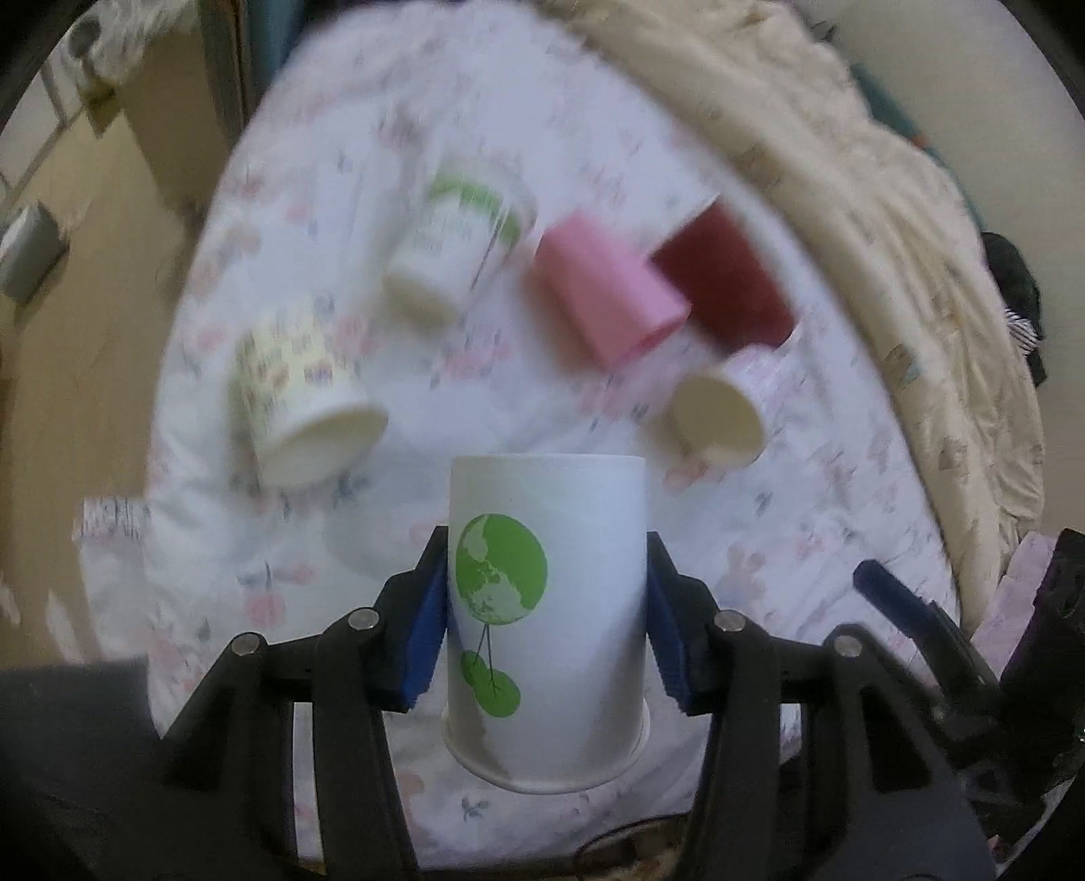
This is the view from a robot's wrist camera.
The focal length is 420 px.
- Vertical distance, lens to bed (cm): 22.5
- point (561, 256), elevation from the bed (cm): 3.3
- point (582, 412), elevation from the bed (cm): 0.0
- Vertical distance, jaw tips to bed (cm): 9.6
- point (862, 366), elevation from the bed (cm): 1.8
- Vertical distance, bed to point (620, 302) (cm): 4.8
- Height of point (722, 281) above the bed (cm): 4.7
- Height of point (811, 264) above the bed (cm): 1.7
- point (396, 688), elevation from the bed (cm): 14.8
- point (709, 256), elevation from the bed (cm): 5.5
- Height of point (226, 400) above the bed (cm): 1.8
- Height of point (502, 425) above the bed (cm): 0.0
